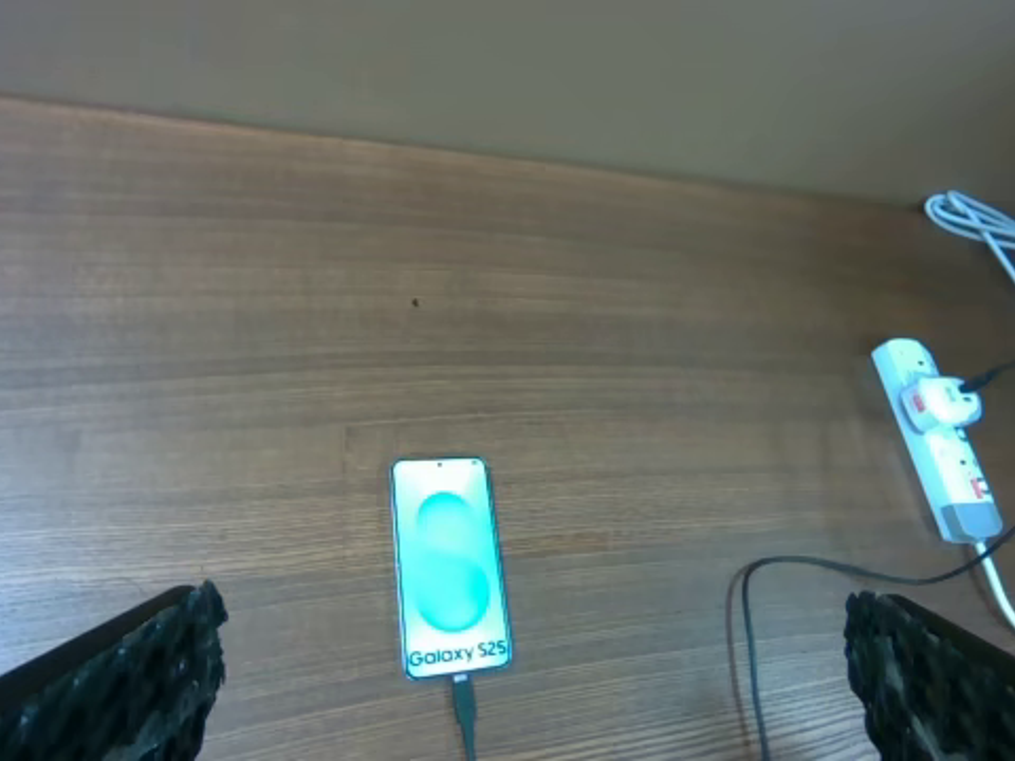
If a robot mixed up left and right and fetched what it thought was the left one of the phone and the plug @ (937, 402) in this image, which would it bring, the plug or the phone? the plug
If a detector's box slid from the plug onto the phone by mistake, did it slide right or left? left
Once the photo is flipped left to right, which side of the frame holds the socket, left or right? left
